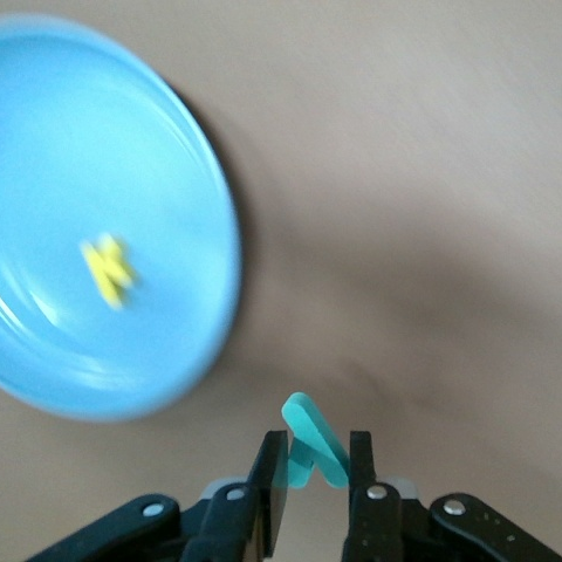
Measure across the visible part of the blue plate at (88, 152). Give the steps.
Real size ≈ 19.2 cm
Edges: (103, 36), (103, 419)
Size in pixels = 419 - 36 = 383 px
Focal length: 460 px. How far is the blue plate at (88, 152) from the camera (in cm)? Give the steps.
Distance from the camera = focal length * real size / size in pixels = 460 * 19.2 / 383 = 23.1 cm
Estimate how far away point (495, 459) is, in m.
0.237
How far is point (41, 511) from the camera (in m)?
0.308
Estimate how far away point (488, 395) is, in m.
0.230
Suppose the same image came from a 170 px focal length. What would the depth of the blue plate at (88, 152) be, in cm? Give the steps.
Distance from the camera = focal length * real size / size in pixels = 170 * 19.2 / 383 = 8.5 cm
